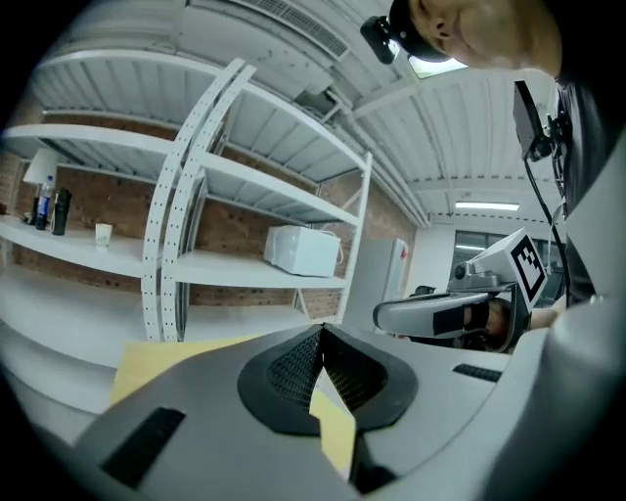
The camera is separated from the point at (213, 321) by 78.7 cm.
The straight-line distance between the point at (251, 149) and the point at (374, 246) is 164.2 cm.
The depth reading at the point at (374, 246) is 179.6 cm.
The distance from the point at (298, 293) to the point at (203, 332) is 86.8 cm.
